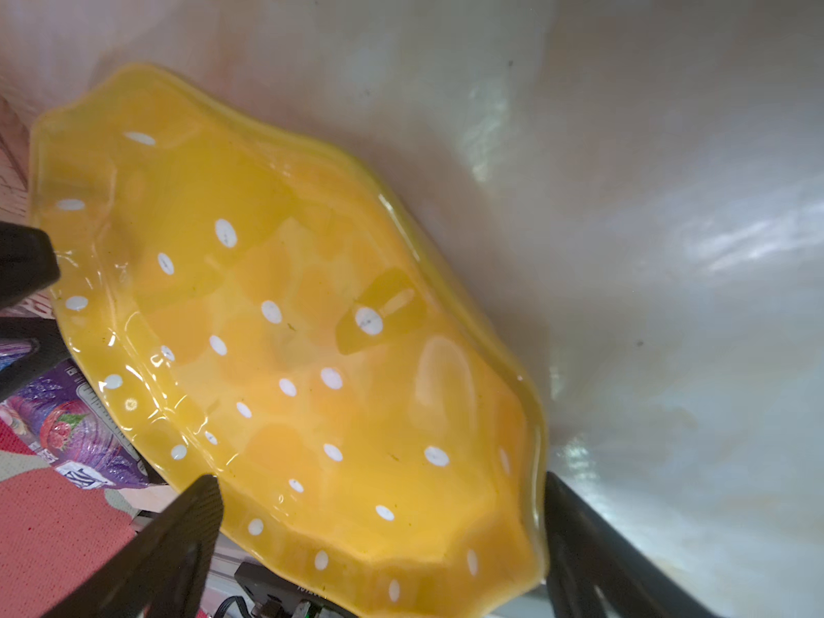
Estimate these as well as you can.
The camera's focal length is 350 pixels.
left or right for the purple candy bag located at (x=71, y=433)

left

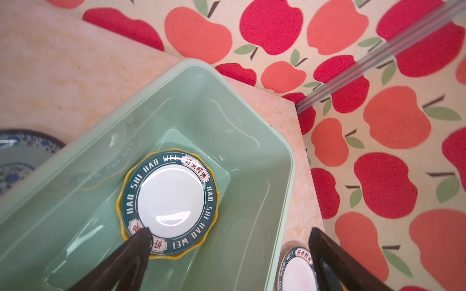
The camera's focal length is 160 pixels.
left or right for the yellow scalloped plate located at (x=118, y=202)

left

